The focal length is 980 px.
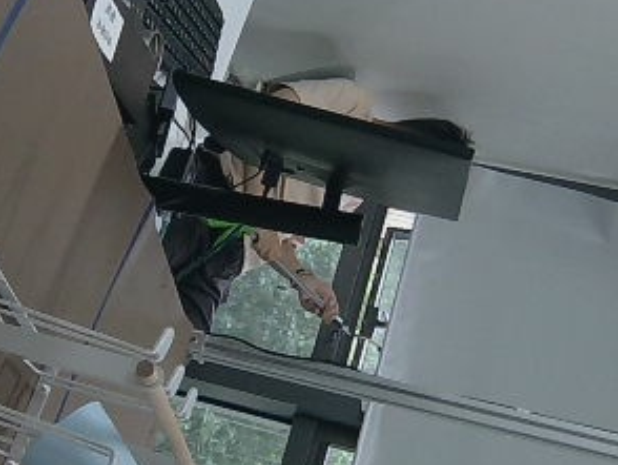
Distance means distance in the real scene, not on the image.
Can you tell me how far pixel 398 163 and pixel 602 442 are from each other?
54.4 centimetres

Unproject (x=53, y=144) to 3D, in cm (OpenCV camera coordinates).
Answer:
(-22.0, -7.7, 83.3)

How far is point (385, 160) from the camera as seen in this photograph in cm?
107.1

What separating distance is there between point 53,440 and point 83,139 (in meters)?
0.305

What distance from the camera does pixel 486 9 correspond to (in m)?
2.501

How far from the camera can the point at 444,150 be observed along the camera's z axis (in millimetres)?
971

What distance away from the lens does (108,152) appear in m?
0.964

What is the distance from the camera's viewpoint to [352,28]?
2.689 meters

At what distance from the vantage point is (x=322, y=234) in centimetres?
123.2

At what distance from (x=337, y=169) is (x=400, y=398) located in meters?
0.383

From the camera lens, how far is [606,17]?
2421mm

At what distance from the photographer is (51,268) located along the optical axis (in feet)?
2.892

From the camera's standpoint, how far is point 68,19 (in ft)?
2.662

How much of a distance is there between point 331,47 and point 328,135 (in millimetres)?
1794

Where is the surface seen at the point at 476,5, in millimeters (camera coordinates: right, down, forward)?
(409, -560, 2494)

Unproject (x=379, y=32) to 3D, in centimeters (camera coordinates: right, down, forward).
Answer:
(18.5, -53.3, 267.1)
